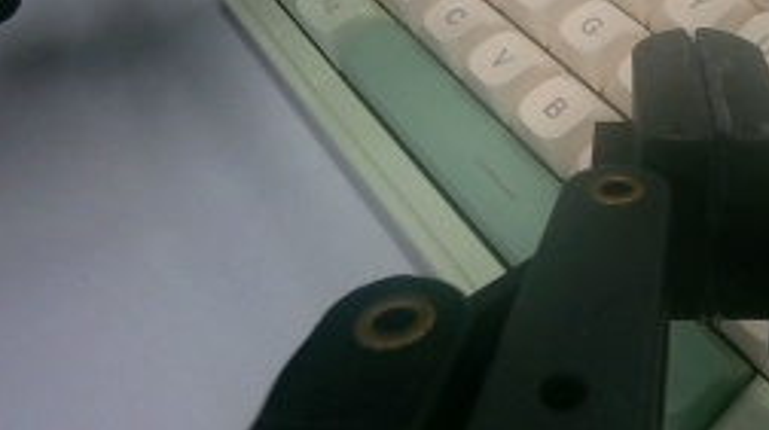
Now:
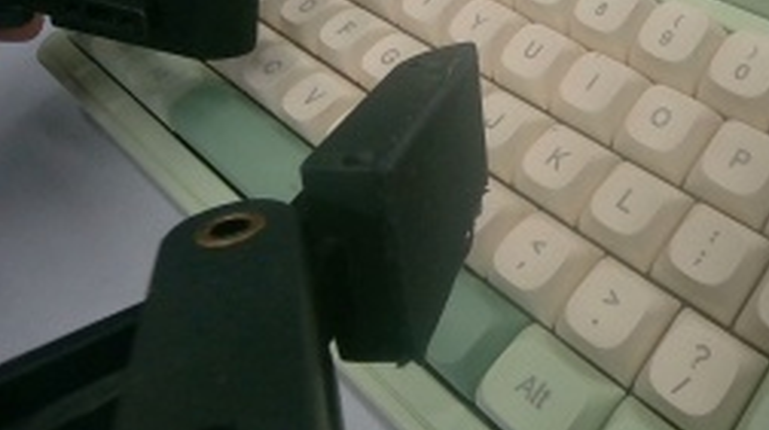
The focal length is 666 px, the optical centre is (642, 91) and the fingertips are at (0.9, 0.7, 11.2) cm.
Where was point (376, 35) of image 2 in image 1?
out of view
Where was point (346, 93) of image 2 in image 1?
[537, 60]
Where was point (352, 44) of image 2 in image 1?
[547, 4]
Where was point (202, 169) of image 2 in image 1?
[369, 116]
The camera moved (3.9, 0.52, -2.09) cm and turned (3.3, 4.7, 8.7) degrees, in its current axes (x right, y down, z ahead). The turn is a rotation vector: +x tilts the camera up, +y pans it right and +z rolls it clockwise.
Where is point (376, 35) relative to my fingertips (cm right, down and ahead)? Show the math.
Same point in image 1: out of view, so can't triangulate
Estimated depth ≈ 17.3 cm
Right of the camera = (x - centre x) · depth / focal length = (376 - 642) · 17.3 / 666 = -6.9 cm
Down from the camera = (y - centre y) · depth / focal length = (35 - 91) · 17.3 / 666 = -1.5 cm
From the fingertips = (right, down, depth) - fingertips = (-6.9, -1.5, 17.3) - (0.9, 0.7, 11.2) = (-7.8, -2.2, 6.1) cm
Would closing now pinch that exact spot? no
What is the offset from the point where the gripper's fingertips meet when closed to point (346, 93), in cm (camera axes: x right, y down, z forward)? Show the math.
Same point in image 1: (537, 60)
Lens distortion: small
Without the rotation = (537, 60) rotated by (-3.3, -4.7, -8.7) degrees = (480, 119)
Parallax in x = 480 - 346 = 134 px
Pixels from centre = 480 - 642 = -162 px
Depth = (focal length · move right - pixels from centre · move ahead) / parallax = (666 · 3.9 - (-162) · (-2.09)) / 134 = (2597.4 - 338.58) / 134 = 2258.82 / 134 = 16.9 cm
Right of the camera = (x - centre x) · depth / focal length = (346 - 642) · 16.9 / 666 = -7.5 cm
Down from the camera = (y - centre y) · depth / focal length = (93 - 91) · 16.9 / 666 = 0.1 cm
From the fingertips = (right, down, depth) - fingertips = (-7.5, 0.1, 16.9) - (0.9, 0.7, 11.2) = (-8.4, -0.6, 5.7) cm
Would closing now pinch that exact spot? no
